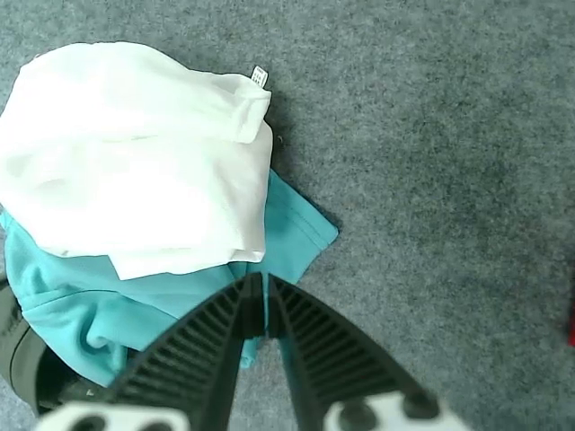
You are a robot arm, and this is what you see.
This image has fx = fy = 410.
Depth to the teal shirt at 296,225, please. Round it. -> roughly 10 in
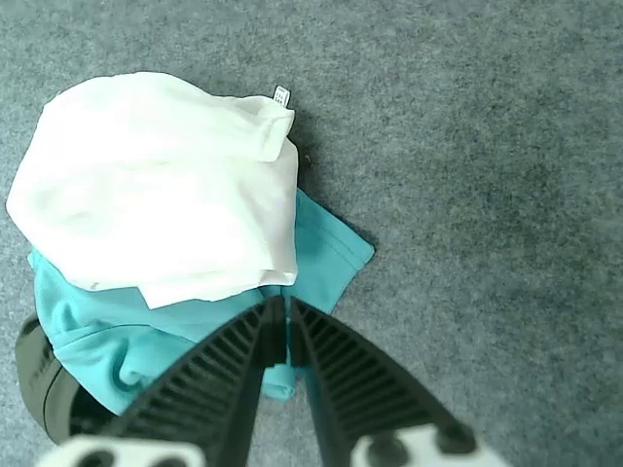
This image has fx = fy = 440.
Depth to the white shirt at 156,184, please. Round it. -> roughly 9 in
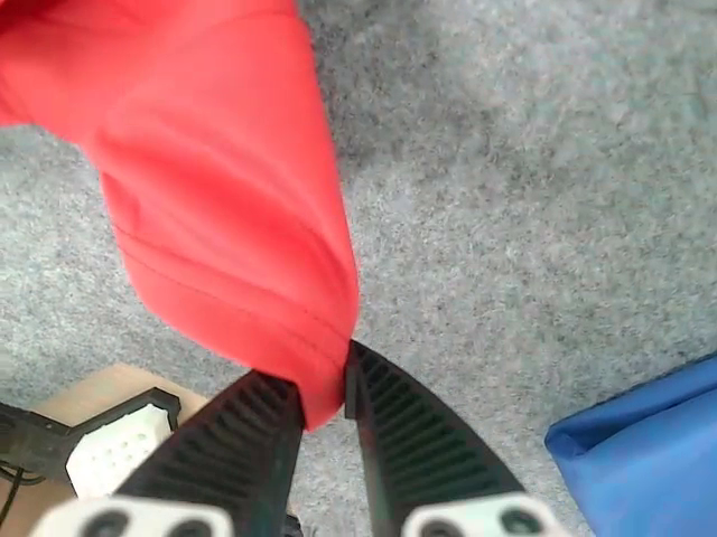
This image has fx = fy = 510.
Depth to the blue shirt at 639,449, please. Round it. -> roughly 9 in
